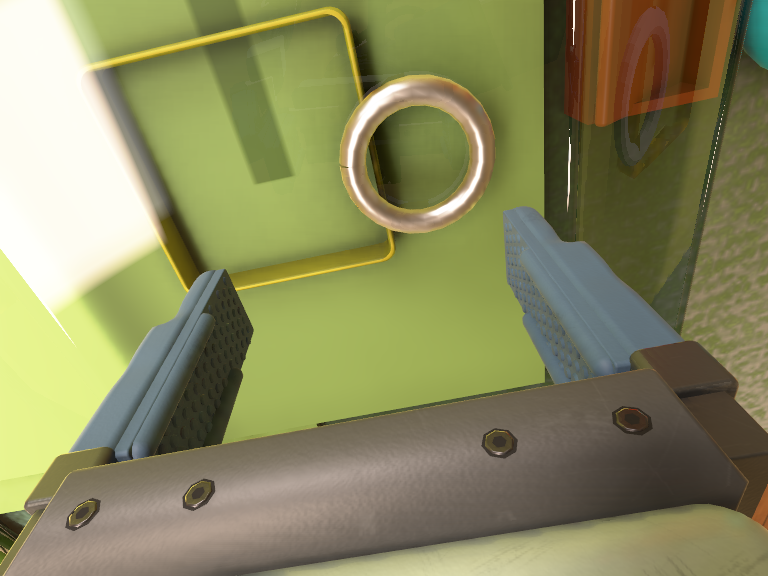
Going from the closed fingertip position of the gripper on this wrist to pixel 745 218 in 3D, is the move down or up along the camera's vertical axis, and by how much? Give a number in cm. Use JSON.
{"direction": "up", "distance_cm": 3.8}

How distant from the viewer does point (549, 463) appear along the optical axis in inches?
2.18

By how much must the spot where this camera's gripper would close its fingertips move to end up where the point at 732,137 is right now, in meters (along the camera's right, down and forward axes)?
(0.199, -0.079, 0.088)

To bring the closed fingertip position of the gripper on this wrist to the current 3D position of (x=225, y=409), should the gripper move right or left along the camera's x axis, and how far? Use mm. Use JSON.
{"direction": "left", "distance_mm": 41}

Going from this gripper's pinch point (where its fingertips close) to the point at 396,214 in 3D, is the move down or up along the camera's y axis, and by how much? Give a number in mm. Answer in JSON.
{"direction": "up", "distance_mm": 30}

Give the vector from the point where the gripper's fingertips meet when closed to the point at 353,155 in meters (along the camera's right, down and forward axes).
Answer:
(-0.008, -0.053, 0.037)

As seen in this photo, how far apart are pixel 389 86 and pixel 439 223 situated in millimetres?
65

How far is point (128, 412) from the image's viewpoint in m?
0.094

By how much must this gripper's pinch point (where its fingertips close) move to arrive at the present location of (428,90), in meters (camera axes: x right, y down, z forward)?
(0.023, -0.076, 0.025)

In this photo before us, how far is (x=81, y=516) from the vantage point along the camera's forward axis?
0.205 feet

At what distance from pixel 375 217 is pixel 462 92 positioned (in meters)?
0.066

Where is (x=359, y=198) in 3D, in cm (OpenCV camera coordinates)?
(-1.1, -4.2, 20.1)

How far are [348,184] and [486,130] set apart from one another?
0.065 m

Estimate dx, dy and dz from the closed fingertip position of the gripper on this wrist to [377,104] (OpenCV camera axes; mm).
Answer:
(2, -71, 27)

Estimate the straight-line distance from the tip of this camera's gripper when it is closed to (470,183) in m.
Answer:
0.079

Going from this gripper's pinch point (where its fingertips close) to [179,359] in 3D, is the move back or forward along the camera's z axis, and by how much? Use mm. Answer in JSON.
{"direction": "back", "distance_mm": 44}

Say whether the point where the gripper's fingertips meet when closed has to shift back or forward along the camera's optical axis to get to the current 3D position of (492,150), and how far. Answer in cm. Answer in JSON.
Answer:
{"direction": "forward", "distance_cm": 4.0}

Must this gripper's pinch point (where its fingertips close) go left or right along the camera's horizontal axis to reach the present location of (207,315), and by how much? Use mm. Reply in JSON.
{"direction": "left", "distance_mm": 46}

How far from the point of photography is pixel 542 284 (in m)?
0.107

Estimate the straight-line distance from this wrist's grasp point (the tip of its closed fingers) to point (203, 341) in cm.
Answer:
6.0
